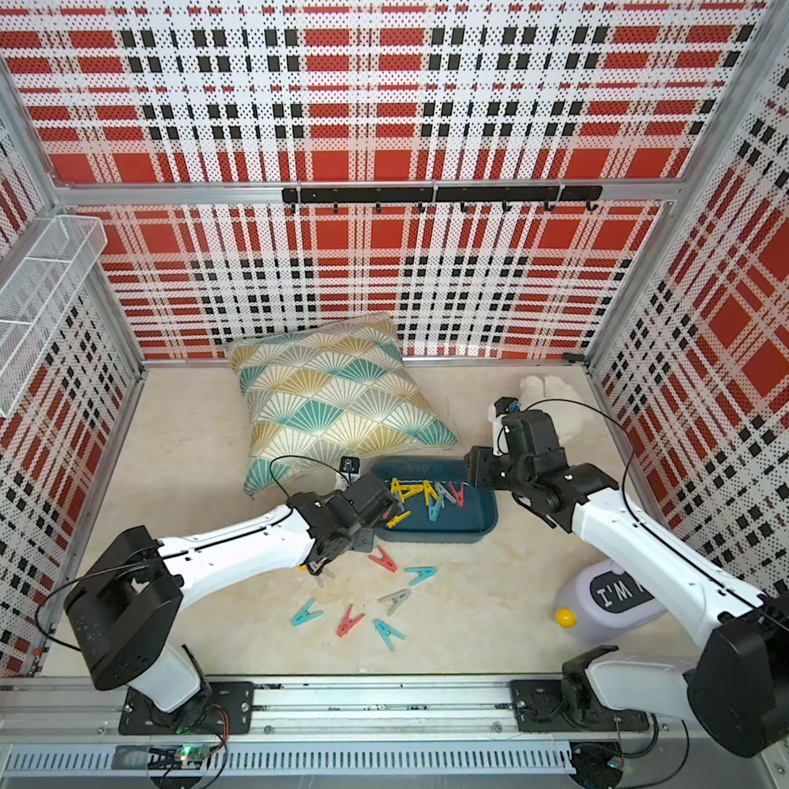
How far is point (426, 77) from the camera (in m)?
0.786
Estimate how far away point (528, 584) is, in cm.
89.1
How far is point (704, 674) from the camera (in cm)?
43.5
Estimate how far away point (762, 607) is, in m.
0.429
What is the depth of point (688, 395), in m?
0.944
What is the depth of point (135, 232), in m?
1.001
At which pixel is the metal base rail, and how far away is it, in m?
(309, 734), 0.736 m
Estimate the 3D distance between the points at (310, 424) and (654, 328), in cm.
77.3
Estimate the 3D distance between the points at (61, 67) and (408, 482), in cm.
94.5
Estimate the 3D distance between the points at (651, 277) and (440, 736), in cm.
98.8
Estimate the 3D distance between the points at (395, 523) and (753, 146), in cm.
88.5
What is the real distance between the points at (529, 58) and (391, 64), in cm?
21.9
